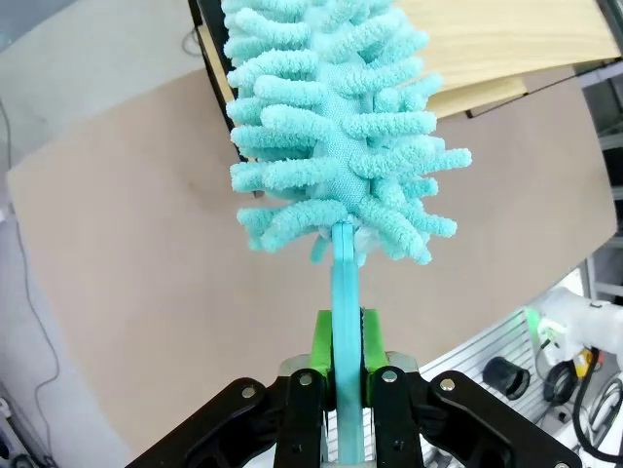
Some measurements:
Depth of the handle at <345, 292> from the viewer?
Roughly 118 mm
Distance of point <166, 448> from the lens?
Roughly 74 mm
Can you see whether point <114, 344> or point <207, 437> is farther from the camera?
Point <114, 344>
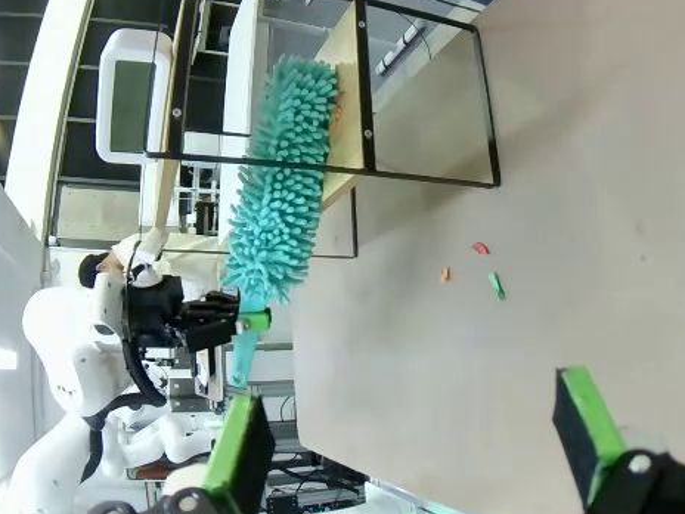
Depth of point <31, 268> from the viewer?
Roughly 4904 mm
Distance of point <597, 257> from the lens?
Roughly 416 mm
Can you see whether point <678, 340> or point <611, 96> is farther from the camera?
Point <611, 96>
